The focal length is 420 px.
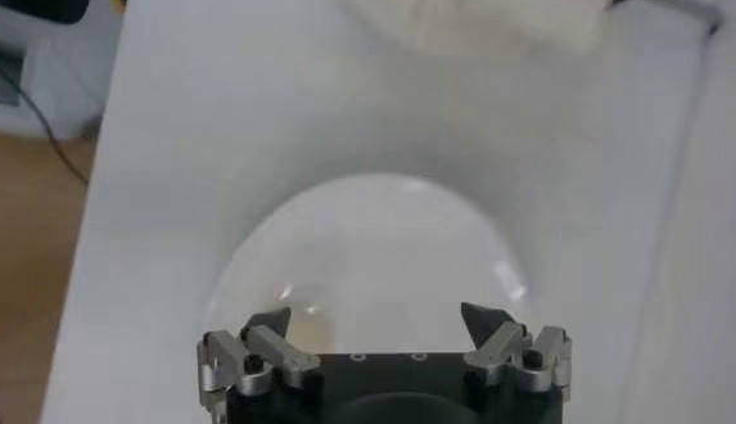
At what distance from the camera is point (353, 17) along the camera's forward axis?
1.305ft

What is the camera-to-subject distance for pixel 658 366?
0.502 meters

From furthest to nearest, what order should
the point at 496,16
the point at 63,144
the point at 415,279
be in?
1. the point at 63,144
2. the point at 415,279
3. the point at 496,16

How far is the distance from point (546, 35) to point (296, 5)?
0.792 ft

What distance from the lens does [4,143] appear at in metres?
0.984

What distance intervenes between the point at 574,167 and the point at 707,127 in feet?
0.606

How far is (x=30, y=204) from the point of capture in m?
1.006

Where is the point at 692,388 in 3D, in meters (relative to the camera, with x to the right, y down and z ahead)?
(0.396, 0.215, 0.517)

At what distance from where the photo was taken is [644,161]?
490 millimetres

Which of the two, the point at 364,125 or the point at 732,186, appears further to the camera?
the point at 732,186

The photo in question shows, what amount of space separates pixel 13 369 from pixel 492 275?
3.970ft

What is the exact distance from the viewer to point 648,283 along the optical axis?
19.66 inches

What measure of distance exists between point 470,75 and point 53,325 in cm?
116.0

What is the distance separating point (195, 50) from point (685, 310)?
1.980ft

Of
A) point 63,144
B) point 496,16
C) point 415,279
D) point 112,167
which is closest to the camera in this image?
point 496,16

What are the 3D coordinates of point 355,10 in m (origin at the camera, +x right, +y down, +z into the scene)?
(-0.012, -0.189, 0.398)

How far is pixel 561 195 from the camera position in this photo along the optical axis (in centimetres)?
46.4

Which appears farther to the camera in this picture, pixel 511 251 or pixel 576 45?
pixel 511 251

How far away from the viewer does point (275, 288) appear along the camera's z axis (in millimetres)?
388

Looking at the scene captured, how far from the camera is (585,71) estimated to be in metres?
0.463

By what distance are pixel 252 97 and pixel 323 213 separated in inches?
4.82

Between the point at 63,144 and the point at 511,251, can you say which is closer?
the point at 511,251

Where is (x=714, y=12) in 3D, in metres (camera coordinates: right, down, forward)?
(0.405, -0.233, 0.502)
